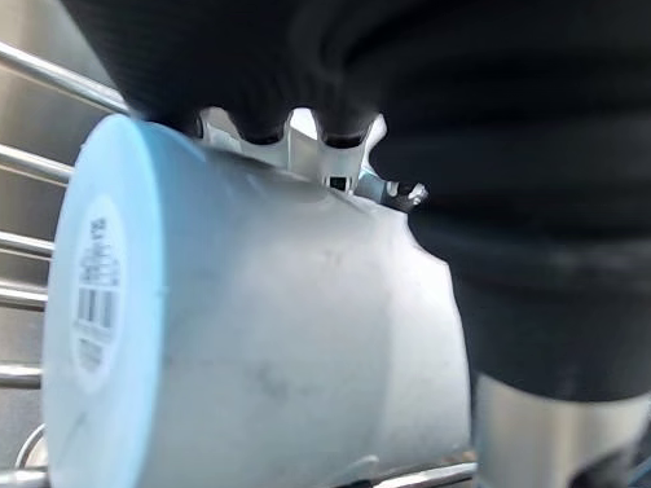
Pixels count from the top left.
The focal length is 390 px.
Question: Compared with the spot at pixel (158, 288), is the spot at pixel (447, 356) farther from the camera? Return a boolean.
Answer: true

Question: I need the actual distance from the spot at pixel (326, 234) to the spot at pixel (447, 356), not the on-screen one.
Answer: 0.047 meters

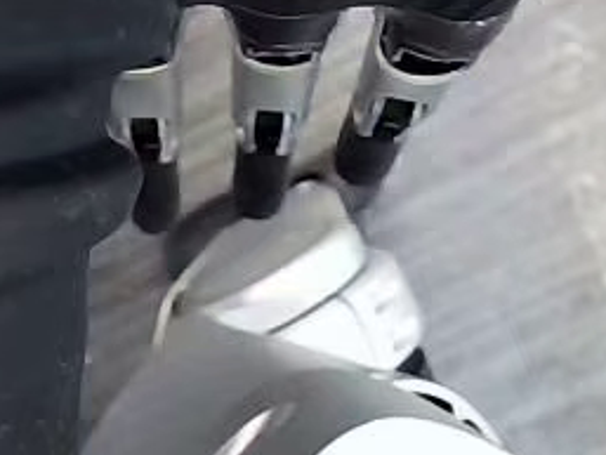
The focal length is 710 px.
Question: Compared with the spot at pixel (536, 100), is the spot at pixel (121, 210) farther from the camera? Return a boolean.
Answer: false

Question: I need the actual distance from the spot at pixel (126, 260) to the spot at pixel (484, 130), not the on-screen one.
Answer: 0.315 meters

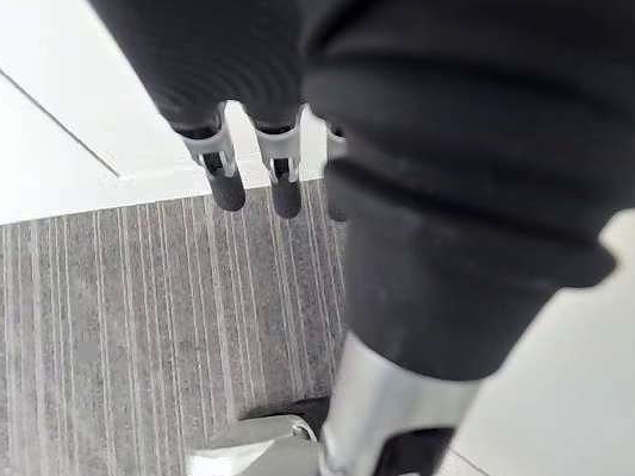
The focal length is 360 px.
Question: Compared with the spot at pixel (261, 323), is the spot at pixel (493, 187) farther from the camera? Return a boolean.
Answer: false

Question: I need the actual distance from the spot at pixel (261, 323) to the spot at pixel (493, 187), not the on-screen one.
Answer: 0.586 meters

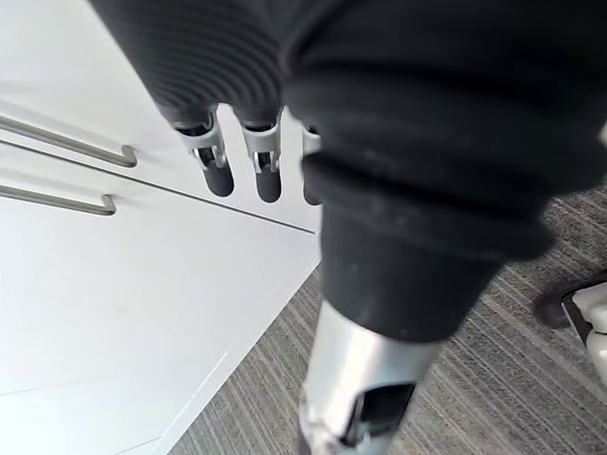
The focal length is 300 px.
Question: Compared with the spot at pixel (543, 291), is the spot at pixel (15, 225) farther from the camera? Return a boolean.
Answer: false

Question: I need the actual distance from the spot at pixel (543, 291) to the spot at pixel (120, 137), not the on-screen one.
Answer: 0.601 meters

